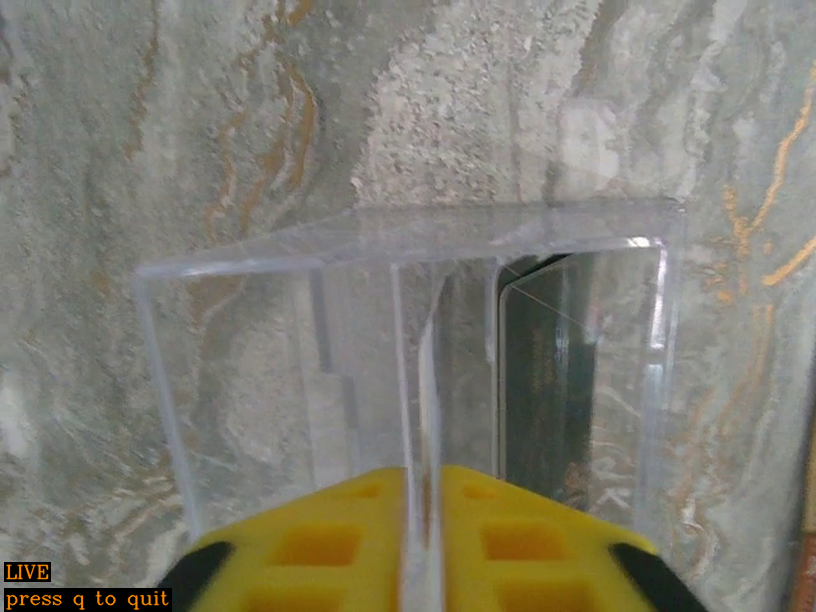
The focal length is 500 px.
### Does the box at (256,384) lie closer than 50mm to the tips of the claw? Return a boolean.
False

